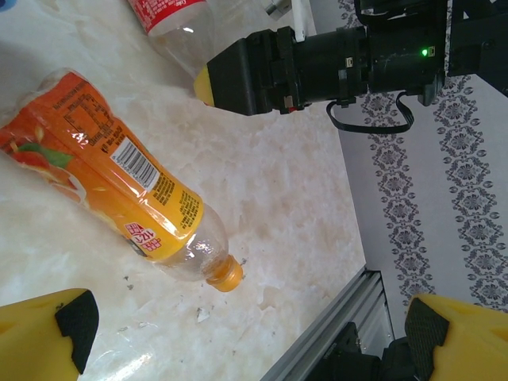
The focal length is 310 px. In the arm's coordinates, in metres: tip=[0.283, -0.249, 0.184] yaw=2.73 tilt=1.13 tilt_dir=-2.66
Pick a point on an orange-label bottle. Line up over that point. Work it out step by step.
Orange-label bottle: pixel (120, 182)
Where the gripper would land: (33, 300)
Gap right in the image ≈ 0.012 m
Gap up in the image ≈ 0.067 m
Image right, in the arm's axes = (cos(yaw), sin(yaw)) = (cos(2.73), sin(2.73)) = (-0.916, 0.400)
Image up, in the arm's axes = (-sin(yaw), cos(yaw)) = (-0.400, -0.916)
Move = gap right · image right + gap up · image up = 0.012 · (-0.916, 0.400) + 0.067 · (-0.400, -0.916) = (-0.038, -0.057) m
Goal = tip + move = (0.283, -0.249) + (-0.038, -0.057) = (0.245, -0.306) m
Length of the move = √((-0.038)² + (-0.057)²) = 0.069 m
Already lined up (within 0.02 m)? 0.069 ≥ 0.02, so no
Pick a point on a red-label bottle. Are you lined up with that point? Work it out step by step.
Red-label bottle: pixel (171, 19)
Where the gripper would land: (33, 300)
Gap right in the image ≈ 0.036 m
Gap up in the image ≈ 0.221 m
Image right, in the arm's axes = (cos(yaw), sin(yaw)) = (cos(2.73), sin(2.73)) = (-0.916, 0.400)
Image up, in the arm's axes = (-sin(yaw), cos(yaw)) = (-0.400, -0.916)
Move = gap right · image right + gap up · image up = 0.036 · (-0.916, 0.400) + 0.221 · (-0.400, -0.916) = (-0.121, -0.188) m
Goal = tip + move = (0.283, -0.249) + (-0.121, -0.188) = (0.162, -0.437) m
Length of the move = √((-0.121)² + (-0.188)²) = 0.224 m
Lined up (within 0.02 m)? 0.224 ≥ 0.02, so no
